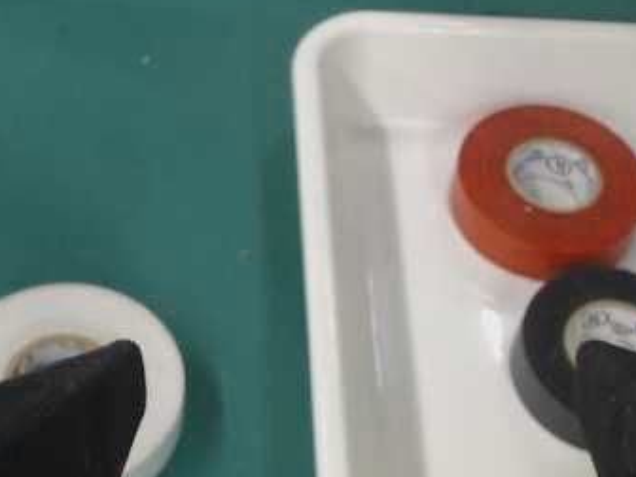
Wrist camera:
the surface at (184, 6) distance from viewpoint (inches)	20.5
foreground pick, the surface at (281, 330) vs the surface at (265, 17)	surface at (281, 330)
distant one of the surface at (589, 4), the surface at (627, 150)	surface at (589, 4)
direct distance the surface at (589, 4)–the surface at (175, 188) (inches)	8.3
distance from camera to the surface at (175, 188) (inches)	18.1
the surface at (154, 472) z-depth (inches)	15.2
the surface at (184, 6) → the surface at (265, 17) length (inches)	1.3
